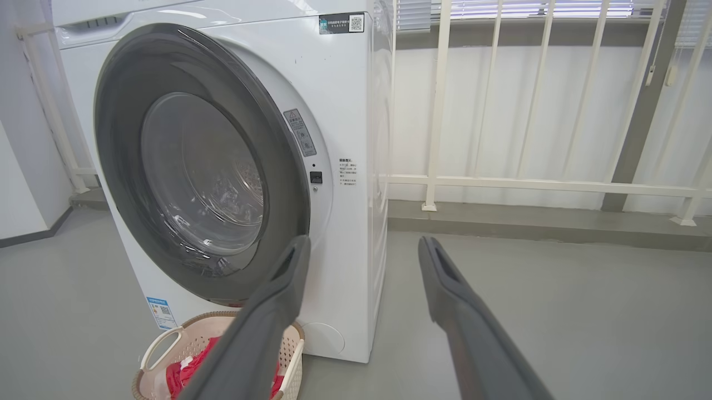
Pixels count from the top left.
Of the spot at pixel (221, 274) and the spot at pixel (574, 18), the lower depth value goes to the spot at pixel (221, 274).
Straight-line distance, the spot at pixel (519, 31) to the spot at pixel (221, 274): 147.9 centimetres.
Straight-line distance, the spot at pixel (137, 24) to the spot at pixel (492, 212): 146.3 centimetres.
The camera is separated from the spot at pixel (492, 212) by 139.4 centimetres.
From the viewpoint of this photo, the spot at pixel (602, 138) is 126.4 centimetres away.
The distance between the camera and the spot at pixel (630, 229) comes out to 118.3 centimetres.
